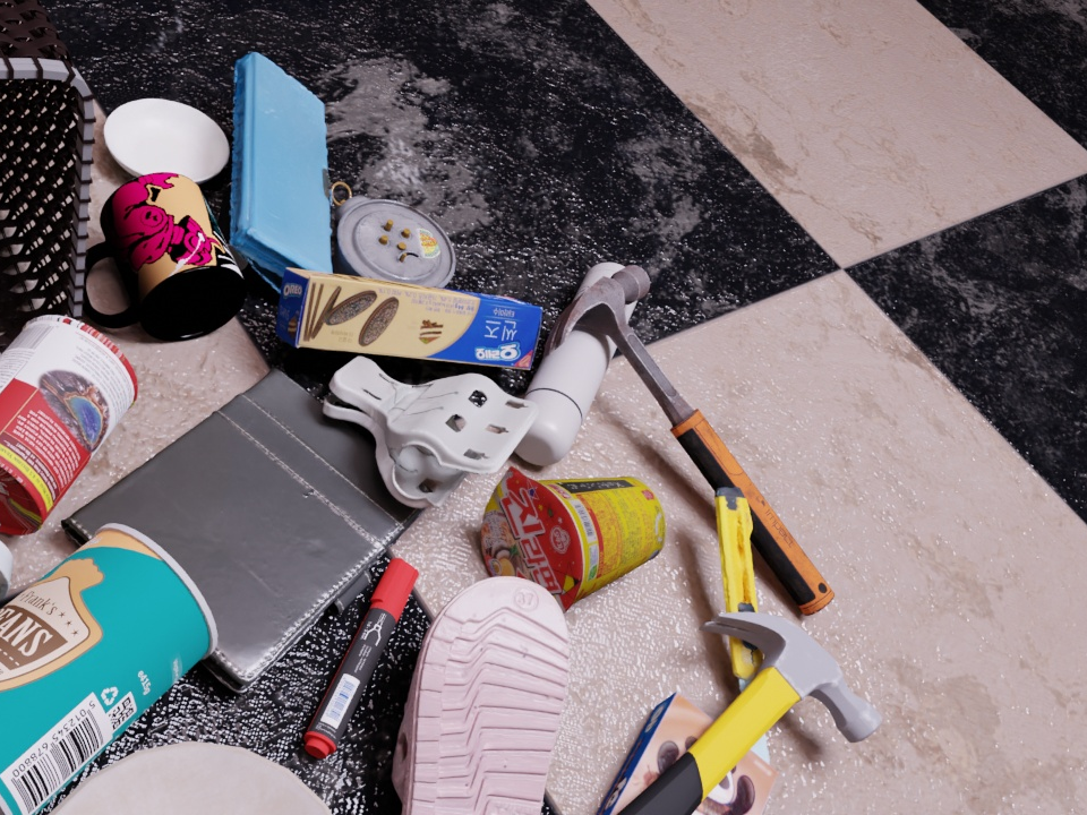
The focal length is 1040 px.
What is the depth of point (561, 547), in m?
0.704
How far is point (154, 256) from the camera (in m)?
0.742
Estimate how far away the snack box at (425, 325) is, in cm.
81.5
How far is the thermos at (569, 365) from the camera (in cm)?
87.9
